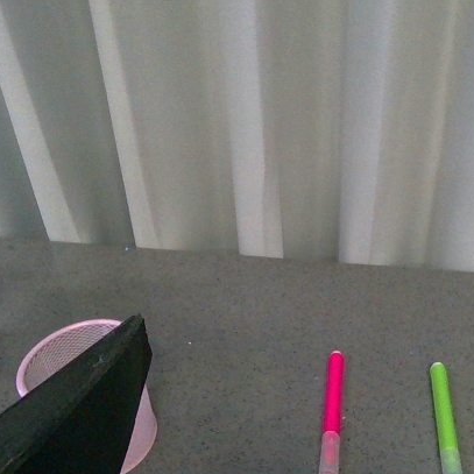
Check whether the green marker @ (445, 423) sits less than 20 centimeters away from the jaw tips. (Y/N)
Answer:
N.
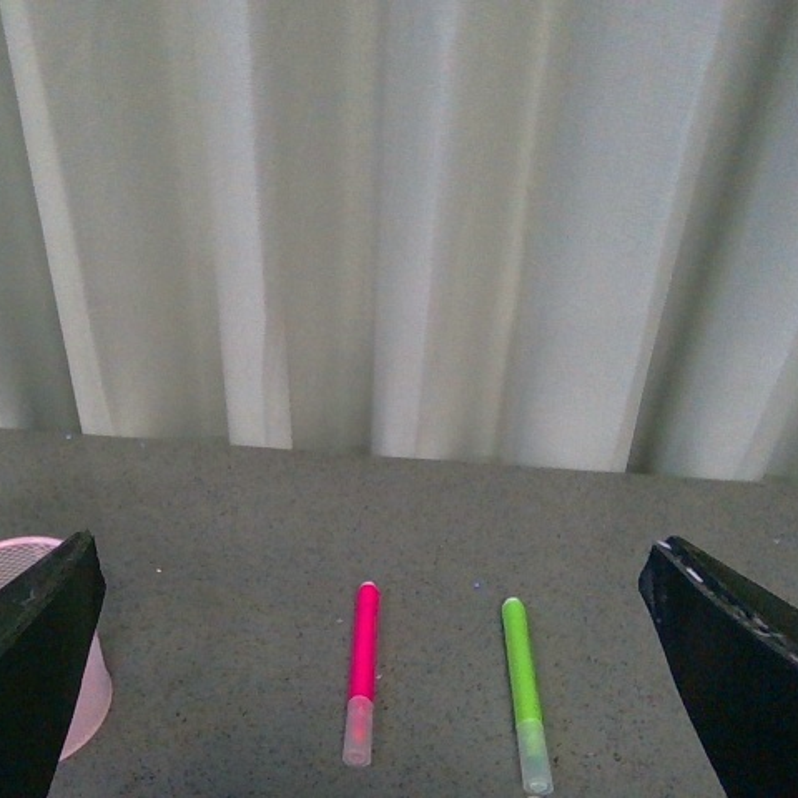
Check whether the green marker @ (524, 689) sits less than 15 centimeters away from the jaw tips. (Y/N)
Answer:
N.
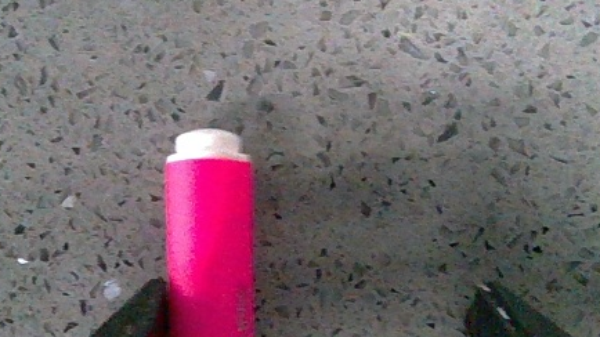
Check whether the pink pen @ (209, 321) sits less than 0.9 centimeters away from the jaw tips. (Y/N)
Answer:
N.
